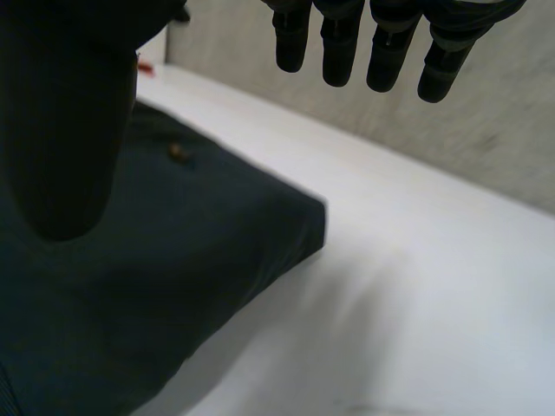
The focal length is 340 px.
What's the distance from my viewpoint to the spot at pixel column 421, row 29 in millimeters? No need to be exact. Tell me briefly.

558 millimeters.

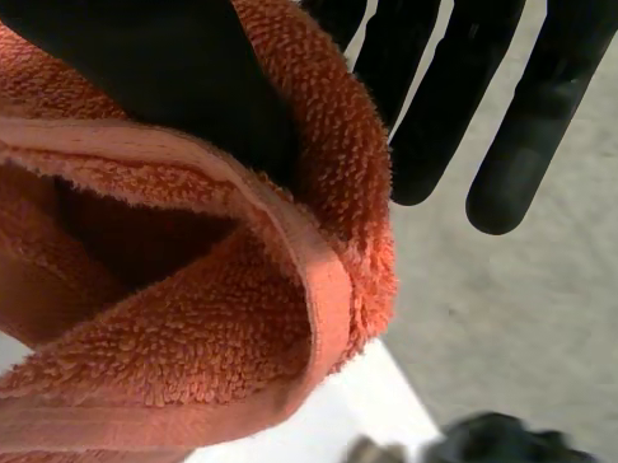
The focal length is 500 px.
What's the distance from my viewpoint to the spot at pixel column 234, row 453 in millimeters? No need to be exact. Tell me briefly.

382 millimeters.

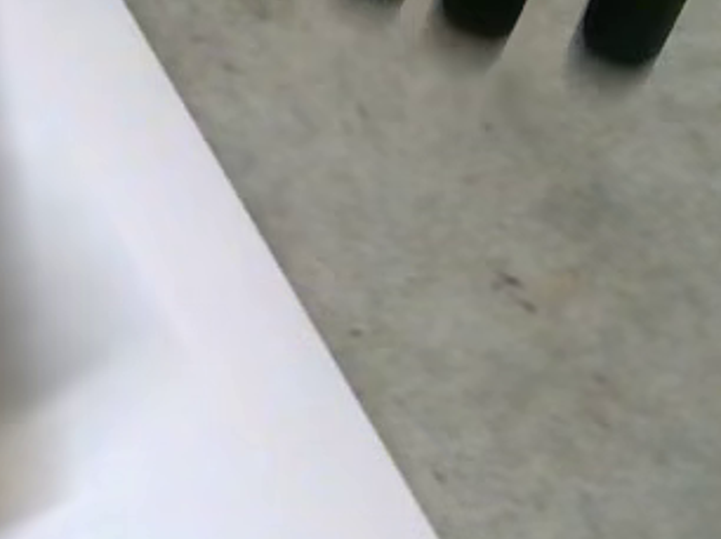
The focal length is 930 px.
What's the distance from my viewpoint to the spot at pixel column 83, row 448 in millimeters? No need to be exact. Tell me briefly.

264 millimeters.

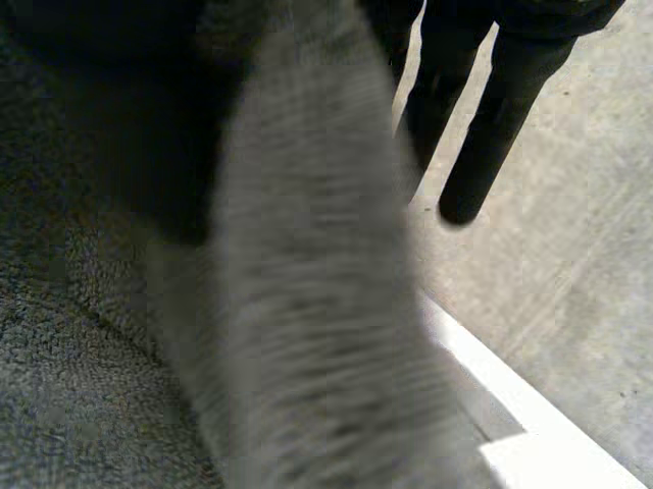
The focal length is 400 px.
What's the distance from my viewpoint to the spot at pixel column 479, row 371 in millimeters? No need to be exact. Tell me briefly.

397 millimeters.

